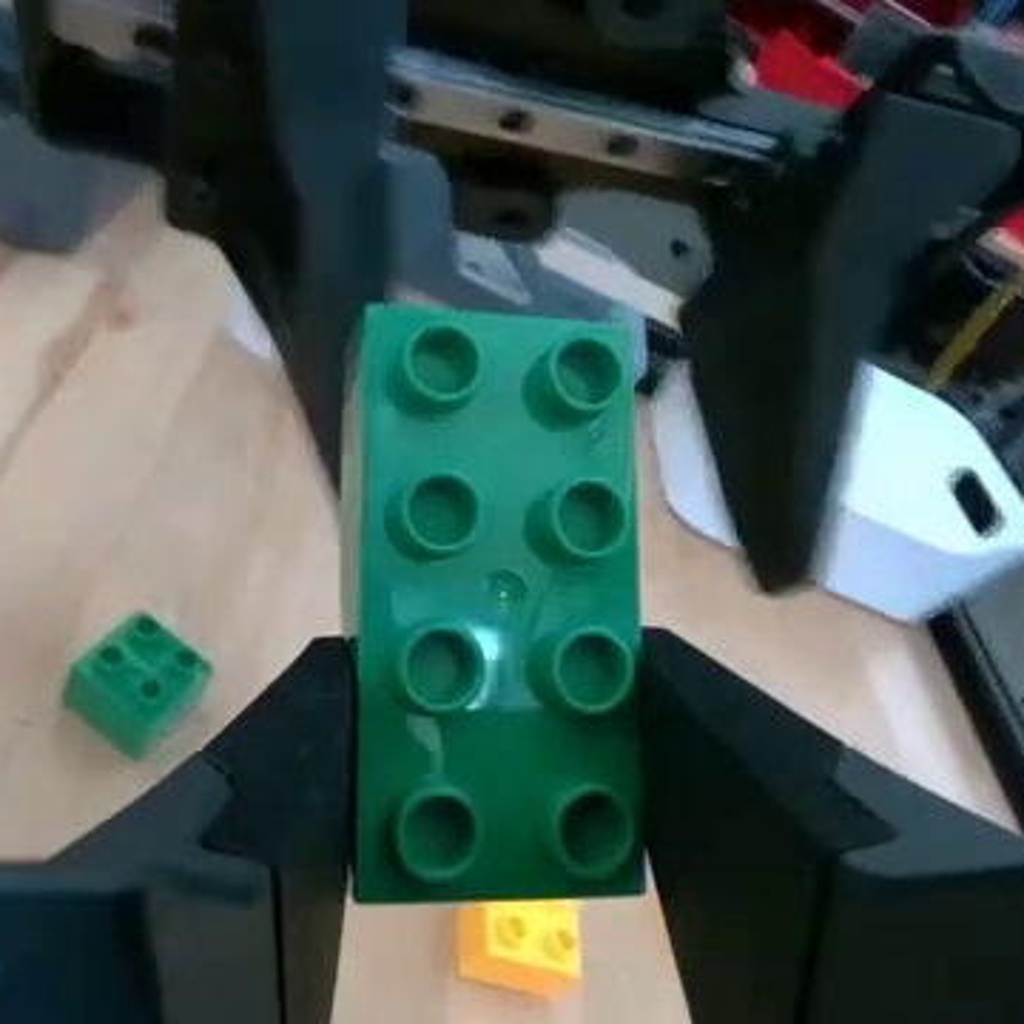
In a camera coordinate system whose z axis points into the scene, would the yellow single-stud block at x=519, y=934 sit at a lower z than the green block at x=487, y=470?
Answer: no
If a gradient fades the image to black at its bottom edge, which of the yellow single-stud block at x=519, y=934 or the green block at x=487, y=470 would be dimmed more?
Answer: the yellow single-stud block
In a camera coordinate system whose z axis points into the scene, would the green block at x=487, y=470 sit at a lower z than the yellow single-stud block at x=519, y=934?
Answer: yes
